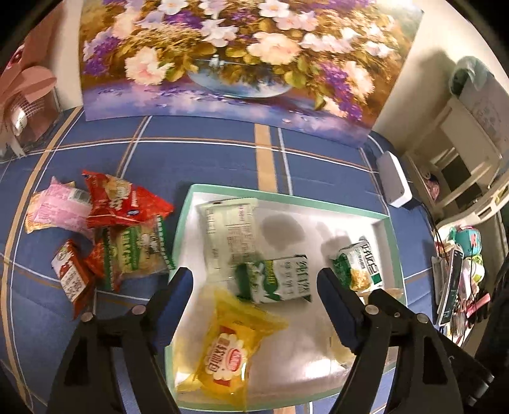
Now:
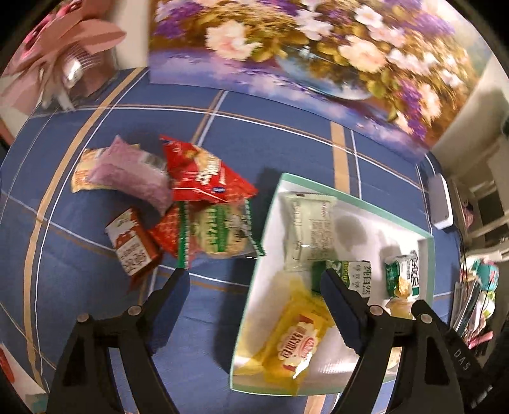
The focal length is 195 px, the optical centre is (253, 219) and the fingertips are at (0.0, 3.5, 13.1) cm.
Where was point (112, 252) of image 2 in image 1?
[60, 283]
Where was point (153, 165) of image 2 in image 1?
[80, 199]
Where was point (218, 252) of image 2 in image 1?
[132, 271]
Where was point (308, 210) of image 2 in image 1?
[223, 216]
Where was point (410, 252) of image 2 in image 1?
[359, 239]
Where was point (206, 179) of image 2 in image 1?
[119, 204]
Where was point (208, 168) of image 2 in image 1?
[118, 193]
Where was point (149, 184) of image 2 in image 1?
[78, 217]
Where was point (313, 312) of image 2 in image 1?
[235, 322]
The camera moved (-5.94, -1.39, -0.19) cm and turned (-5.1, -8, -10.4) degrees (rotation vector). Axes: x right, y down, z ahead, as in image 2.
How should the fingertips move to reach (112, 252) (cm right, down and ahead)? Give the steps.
Same point in image 1: (60, 283)
Lens distortion: too large to triangulate
Depth ≈ 17.0 cm
Right of the camera ≈ -15.5 cm
Down from the camera ≈ 3.6 cm
Offset = (right, down, depth) − fingertips = (-15.5, 3.6, 17.0) − (0.0, 3.5, 13.1) = (-15.5, 0.1, 3.9) cm
Is that point where the fingertips would close? no
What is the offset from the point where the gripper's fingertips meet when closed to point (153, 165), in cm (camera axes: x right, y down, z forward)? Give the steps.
Same point in image 1: (80, 199)
Lens distortion: too large to triangulate
Depth ≈ 17.5 cm
Right of the camera ≈ -10.2 cm
Down from the camera ≈ -5.4 cm
Offset = (right, down, depth) − fingertips = (-10.2, -5.4, 17.5) − (0.0, 3.5, 13.1) = (-10.2, -8.9, 4.4) cm
Is that point where the fingertips would close? no
